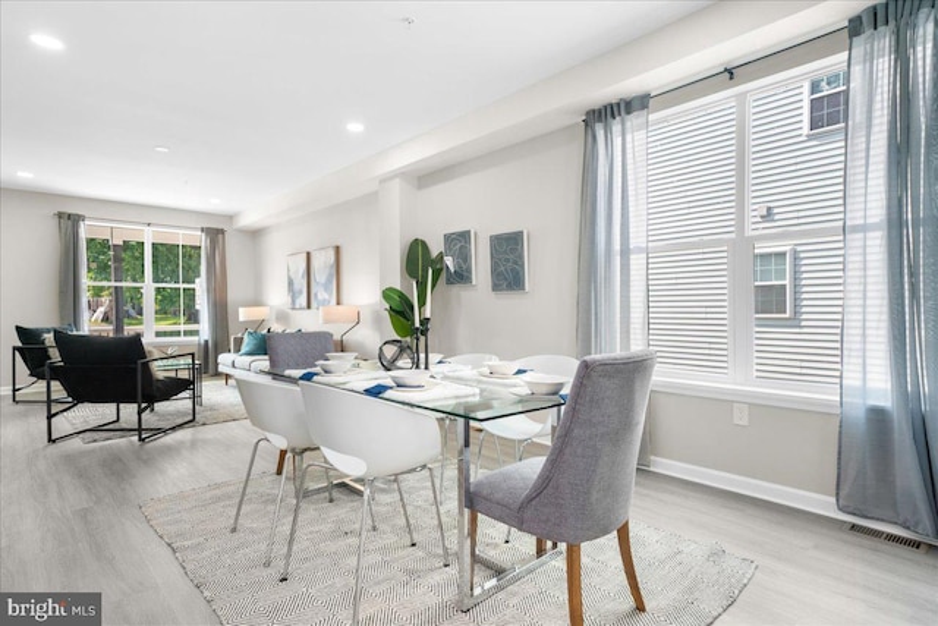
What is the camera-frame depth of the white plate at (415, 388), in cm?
206.2
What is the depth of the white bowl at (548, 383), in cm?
192.4
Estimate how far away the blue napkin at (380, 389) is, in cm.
206.1
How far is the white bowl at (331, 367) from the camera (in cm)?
251.0
